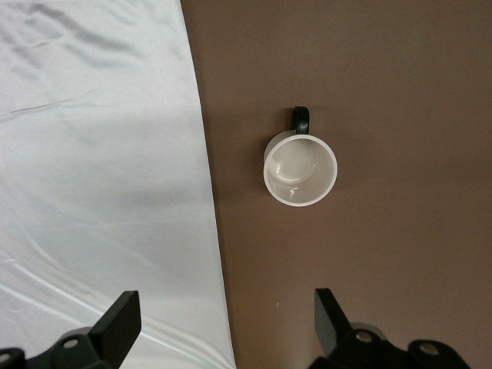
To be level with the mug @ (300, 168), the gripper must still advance 30.7 centimeters.
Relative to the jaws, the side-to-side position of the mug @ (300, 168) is 9.5 centimeters to the right.
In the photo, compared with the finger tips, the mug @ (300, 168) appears higher.
